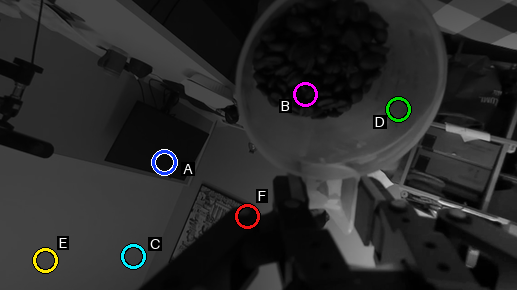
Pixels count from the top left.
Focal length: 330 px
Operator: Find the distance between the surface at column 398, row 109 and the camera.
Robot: 164 mm
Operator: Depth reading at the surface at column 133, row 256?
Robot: 2277 mm
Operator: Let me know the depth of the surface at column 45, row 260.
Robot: 1716 mm
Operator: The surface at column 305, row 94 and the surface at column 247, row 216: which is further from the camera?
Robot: the surface at column 305, row 94
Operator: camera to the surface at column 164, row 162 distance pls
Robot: 1857 mm
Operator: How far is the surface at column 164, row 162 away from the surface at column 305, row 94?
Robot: 1776 mm
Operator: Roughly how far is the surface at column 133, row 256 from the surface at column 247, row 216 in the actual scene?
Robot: 2434 mm
